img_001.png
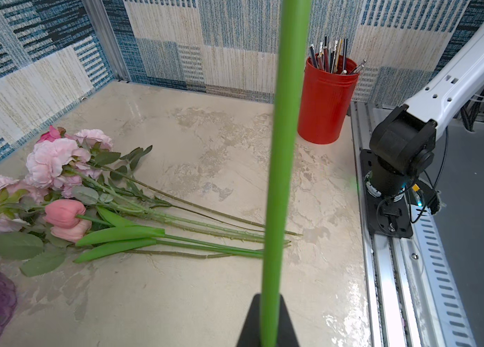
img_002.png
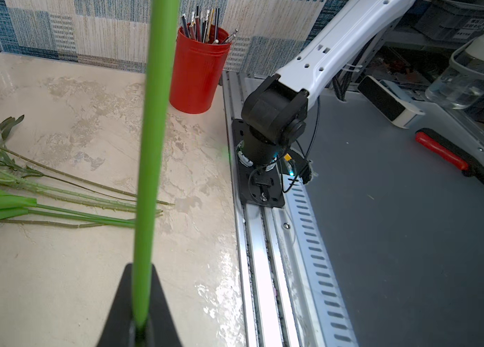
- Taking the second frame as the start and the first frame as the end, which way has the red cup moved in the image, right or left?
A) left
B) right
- B) right
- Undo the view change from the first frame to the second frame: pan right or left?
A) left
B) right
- A) left
